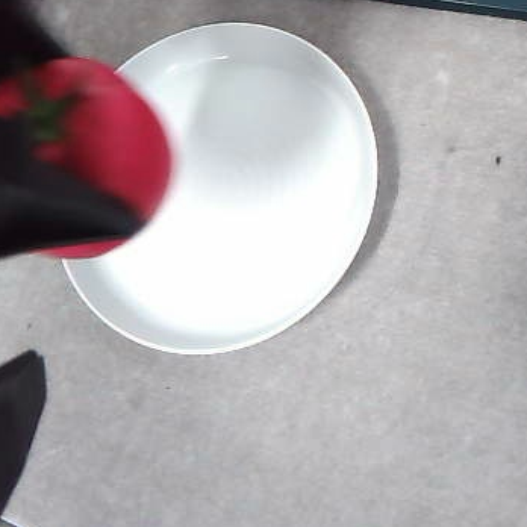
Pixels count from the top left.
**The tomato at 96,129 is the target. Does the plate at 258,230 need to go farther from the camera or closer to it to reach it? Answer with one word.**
closer

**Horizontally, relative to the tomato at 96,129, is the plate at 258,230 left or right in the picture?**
right

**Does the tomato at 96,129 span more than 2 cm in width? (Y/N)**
Y

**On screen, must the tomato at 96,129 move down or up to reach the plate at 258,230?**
down

